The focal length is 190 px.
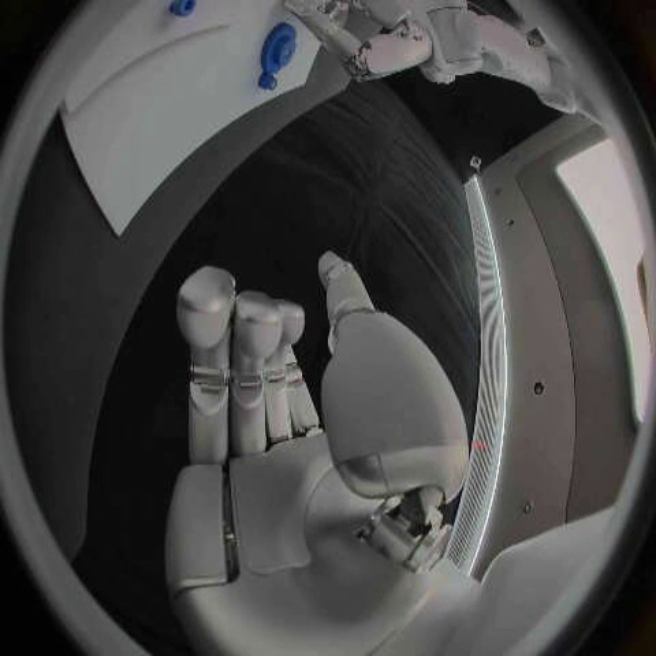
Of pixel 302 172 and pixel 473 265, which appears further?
pixel 473 265

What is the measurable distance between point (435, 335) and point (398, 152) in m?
1.15

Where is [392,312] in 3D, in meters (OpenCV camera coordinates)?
(0.315, -0.056, 0.793)

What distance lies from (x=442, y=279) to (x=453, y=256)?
12.74 inches

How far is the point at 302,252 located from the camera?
2.143 ft

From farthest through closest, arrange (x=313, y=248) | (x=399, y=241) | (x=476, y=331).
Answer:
1. (x=476, y=331)
2. (x=399, y=241)
3. (x=313, y=248)

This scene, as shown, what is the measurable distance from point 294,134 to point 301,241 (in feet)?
1.74

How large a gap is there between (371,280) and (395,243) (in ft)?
0.94

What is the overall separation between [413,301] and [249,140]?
34.36 inches

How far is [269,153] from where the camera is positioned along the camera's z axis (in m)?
0.65

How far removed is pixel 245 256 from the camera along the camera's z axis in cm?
55.2

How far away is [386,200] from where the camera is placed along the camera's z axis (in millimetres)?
922

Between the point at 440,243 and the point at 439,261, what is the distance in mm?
156

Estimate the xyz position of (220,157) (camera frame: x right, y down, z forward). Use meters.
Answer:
(-0.159, -0.212, 0.214)

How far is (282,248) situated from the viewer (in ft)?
2.03

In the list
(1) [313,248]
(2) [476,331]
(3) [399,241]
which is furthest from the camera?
(2) [476,331]

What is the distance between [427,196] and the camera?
116.9cm

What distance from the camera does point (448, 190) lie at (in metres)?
1.44

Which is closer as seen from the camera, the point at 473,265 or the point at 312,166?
the point at 312,166

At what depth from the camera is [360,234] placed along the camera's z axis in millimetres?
789

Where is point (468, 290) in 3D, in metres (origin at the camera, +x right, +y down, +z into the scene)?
(1.160, -0.239, 1.193)

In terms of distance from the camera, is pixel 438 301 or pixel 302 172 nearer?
pixel 302 172

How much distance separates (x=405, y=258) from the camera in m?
0.90
